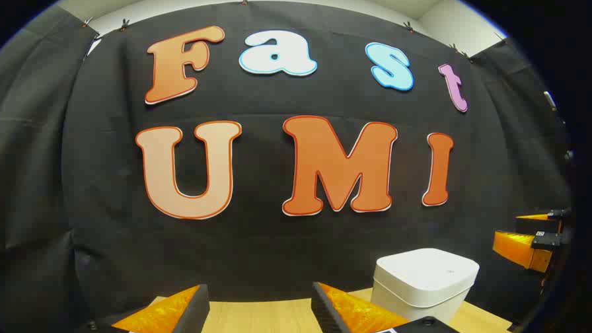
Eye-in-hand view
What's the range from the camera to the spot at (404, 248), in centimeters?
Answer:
60.4 cm
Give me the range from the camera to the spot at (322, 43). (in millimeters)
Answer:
589 mm
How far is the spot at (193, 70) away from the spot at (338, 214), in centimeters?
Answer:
64.4 cm
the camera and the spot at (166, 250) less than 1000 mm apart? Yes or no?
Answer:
Yes
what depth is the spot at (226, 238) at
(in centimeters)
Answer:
52.7 cm
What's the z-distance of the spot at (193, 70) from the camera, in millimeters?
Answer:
522 mm
